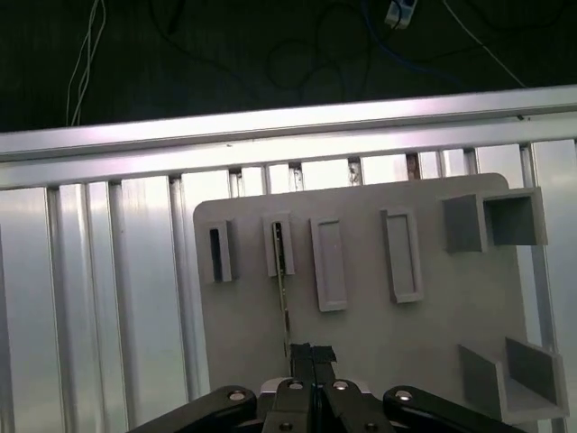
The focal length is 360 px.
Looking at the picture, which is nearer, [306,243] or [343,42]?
[306,243]

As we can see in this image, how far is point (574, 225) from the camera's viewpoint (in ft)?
0.798

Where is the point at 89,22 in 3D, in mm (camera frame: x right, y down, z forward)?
(-601, -609, 1076)

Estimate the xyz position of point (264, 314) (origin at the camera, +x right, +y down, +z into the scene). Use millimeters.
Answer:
(-14, 59, 227)

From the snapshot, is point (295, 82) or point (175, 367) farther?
point (295, 82)

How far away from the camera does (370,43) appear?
3.585 ft

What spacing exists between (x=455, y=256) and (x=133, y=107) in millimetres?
1071

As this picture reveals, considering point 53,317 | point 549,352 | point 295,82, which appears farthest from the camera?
point 295,82

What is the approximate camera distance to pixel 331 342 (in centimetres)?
22.6

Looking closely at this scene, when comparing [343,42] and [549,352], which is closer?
[549,352]

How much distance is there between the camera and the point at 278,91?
1.079 metres

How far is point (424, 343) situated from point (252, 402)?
0.157 meters

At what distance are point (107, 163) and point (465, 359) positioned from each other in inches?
10.30

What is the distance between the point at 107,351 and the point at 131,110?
0.995 metres

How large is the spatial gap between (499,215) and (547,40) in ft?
4.135

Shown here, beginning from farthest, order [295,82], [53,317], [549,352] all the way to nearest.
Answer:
1. [295,82]
2. [53,317]
3. [549,352]

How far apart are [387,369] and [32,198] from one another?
0.839 ft

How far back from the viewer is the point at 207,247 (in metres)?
0.206

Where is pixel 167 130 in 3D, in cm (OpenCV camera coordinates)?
(-7.9, -6.1, 23.6)

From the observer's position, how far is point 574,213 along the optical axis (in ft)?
0.799

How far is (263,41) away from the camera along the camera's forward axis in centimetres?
108.3

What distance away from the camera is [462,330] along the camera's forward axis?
0.229 m

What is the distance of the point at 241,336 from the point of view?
22.6 cm
